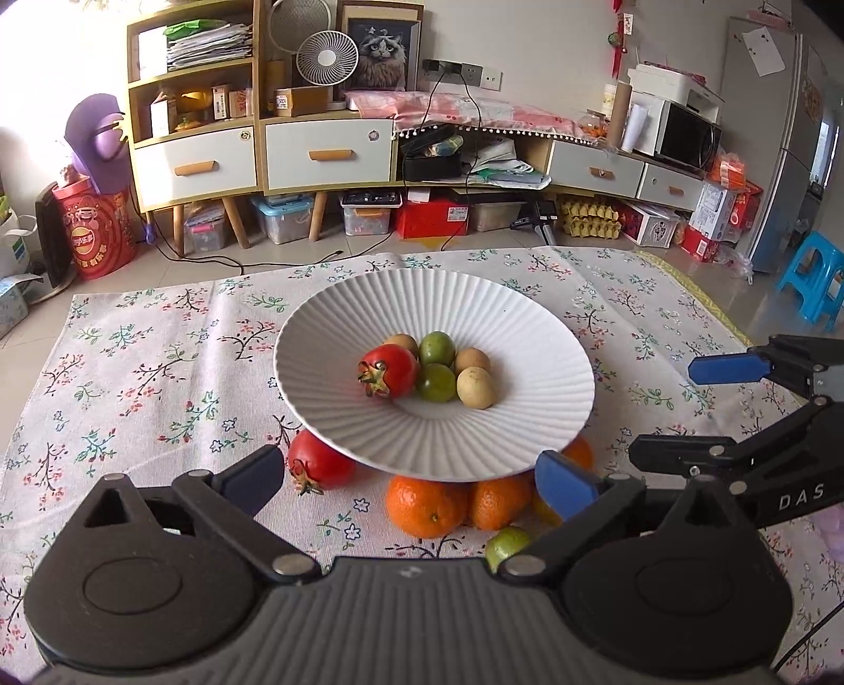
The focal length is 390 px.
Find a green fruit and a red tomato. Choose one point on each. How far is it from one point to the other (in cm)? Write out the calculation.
Green fruit: at (435, 381), depth ≈ 25.3 cm
Red tomato: at (385, 369), depth ≈ 23.4 cm
Gap across the image ≈ 3.2 cm
Depth gap = 25.3 - 23.4 = 1.9 cm
Straight-line distance = sqrt(gap across the image^2 + depth gap^2) = sqrt(3.2^2 + 1.9^2) = 3.7 cm
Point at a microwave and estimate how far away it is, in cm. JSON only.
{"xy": [675, 134], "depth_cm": 110.9}
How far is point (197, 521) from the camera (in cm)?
7.3
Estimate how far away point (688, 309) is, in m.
0.408
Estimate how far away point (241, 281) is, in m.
0.376
